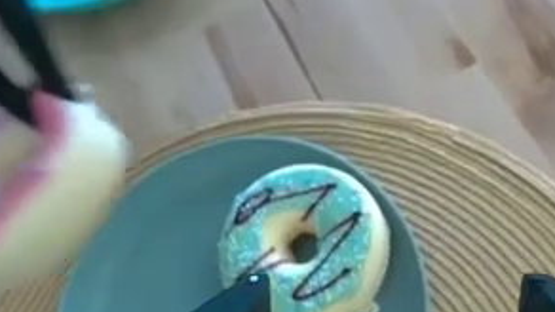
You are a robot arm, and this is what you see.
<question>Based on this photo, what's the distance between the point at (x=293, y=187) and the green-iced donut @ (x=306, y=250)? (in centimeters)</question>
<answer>3.1 centimetres</answer>
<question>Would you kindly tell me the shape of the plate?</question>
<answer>Round</answer>
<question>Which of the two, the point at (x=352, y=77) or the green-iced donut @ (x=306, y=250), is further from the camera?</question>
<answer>The point at (x=352, y=77)</answer>
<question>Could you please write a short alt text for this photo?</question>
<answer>A donut with blue-green icing and dark drizzle sits on a plate, with a blurry pink-iced item held at the left.</answer>
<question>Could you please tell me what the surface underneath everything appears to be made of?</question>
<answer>It appears to be made of wood.</answer>
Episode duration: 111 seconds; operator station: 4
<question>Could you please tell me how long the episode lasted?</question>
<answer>111 seconds</answer>
